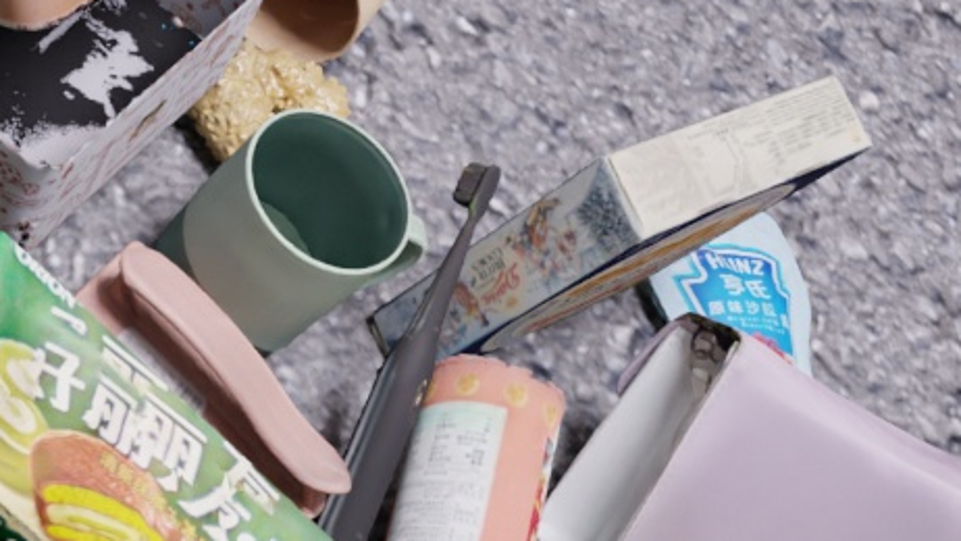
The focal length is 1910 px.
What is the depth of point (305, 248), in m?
0.835
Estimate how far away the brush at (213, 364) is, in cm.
84.2
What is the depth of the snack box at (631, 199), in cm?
92.5
